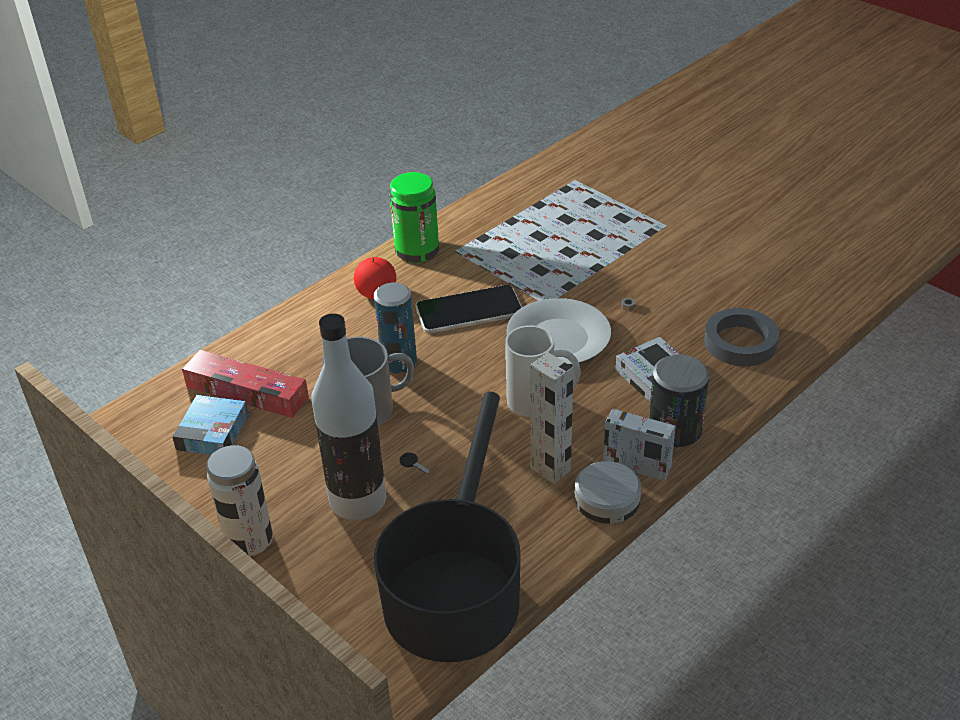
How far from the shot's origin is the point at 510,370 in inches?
65.50

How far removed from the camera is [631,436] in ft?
5.164

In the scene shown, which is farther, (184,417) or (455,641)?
(184,417)

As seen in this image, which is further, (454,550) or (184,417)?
(184,417)

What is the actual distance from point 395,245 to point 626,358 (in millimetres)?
463

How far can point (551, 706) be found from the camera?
2.067 metres

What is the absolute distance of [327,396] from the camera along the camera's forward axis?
56.76 inches

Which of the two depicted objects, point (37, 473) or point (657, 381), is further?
point (37, 473)

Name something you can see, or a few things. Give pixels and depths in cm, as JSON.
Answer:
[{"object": "key", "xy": [412, 462], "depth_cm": 163.8}]

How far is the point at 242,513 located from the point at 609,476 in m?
0.467

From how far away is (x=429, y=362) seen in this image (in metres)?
1.798

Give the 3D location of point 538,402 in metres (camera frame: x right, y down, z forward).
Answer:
(0.074, 0.054, 1.532)

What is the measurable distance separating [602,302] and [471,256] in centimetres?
24.4

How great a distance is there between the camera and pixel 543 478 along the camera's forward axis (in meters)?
1.612

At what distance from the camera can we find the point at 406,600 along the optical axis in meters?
1.462

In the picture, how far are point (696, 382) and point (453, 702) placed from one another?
0.818m

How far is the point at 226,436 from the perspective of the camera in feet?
5.429

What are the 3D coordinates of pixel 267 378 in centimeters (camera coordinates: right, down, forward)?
(-30.4, 2.6, 172.8)
